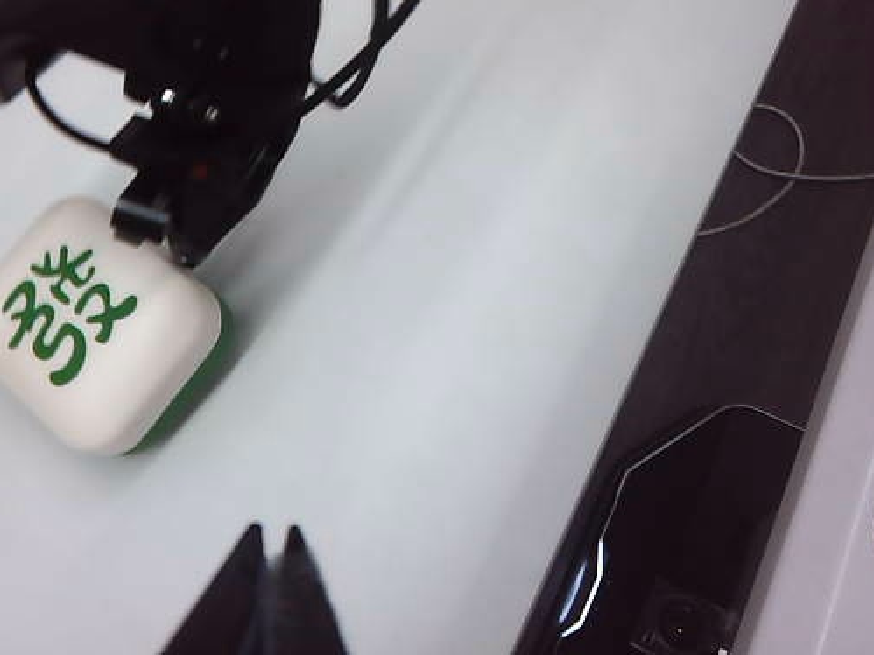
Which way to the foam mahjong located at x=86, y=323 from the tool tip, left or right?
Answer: Confirmed: left.
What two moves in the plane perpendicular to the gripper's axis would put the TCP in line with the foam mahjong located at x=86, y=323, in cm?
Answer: Go 10.4 cm to the left and 11.7 cm down.
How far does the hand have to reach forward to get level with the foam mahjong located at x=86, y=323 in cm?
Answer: 21.2 cm ahead.
